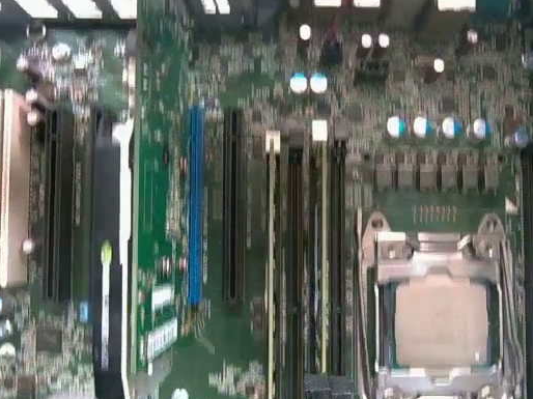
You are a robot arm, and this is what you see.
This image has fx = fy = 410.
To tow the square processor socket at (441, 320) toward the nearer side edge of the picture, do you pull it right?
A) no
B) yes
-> B
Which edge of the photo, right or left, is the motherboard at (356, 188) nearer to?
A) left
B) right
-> B
